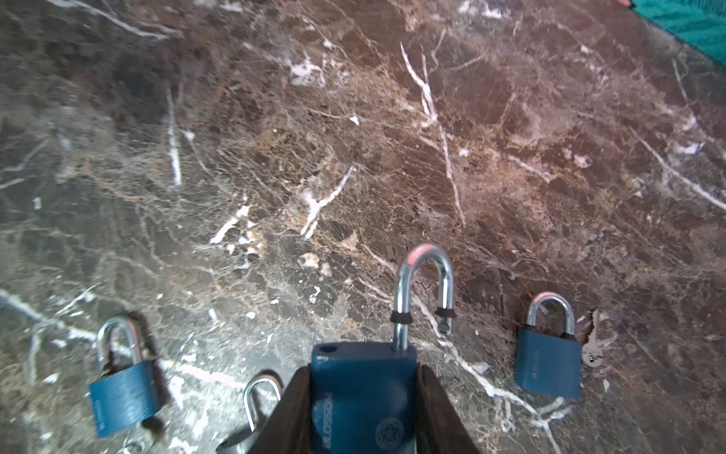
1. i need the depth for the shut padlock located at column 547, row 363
Approximately 188mm.
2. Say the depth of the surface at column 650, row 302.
Approximately 215mm.
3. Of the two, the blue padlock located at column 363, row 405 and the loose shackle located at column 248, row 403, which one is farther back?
That would be the loose shackle.
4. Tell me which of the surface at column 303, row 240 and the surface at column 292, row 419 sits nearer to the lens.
The surface at column 292, row 419 is nearer.
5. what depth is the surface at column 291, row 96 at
Its depth is about 227mm.
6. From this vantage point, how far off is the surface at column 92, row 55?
About 224mm from the camera.
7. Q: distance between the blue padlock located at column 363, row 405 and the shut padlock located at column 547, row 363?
~178mm
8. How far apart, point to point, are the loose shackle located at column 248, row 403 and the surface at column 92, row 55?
I'd say 307mm.
